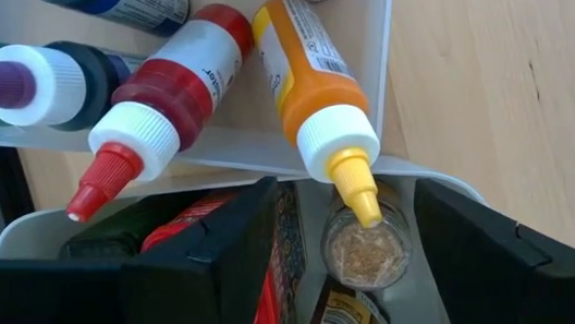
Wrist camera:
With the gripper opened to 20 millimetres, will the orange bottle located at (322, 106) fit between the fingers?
No.
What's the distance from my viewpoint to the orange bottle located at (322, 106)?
Around 12.2 centimetres.
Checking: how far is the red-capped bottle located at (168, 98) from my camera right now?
The camera is 12.8 centimetres from the red-capped bottle located at (168, 98).
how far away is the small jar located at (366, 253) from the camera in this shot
Roughly 14.4 centimetres.
